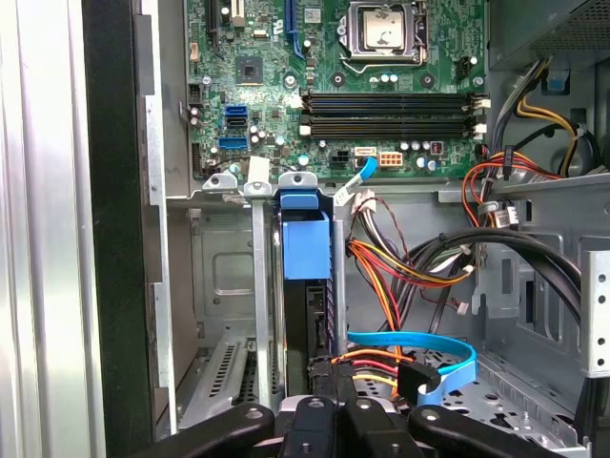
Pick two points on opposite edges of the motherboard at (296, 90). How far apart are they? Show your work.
True span ~ 24.7 cm
Opposite edges: (188, 90), (483, 90)
Apparent span = 483 - 188 = 295 px
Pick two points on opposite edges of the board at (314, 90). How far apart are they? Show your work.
True span ~ 24.4 cm
Opposite edges: (191, 90), (482, 90)
Apparent span = 482 - 191 = 291 px
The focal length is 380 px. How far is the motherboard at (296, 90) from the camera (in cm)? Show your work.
Depth = focal length * true span / apparent span = 380 * 24.7 / 295 = 31.8 cm
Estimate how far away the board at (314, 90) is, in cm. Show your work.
Depth = focal length * true span / apparent span = 380 * 24.4 / 291 = 31.9 cm
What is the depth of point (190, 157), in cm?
30.7
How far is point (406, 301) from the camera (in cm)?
27.8
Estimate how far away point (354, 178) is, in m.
0.264
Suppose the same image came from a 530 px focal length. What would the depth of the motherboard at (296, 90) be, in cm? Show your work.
Depth = focal length * true span / apparent span = 530 * 24.7 / 295 = 44.4 cm
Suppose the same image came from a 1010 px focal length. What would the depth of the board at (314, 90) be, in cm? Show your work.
Depth = focal length * true span / apparent span = 1010 * 24.4 / 291 = 84.7 cm
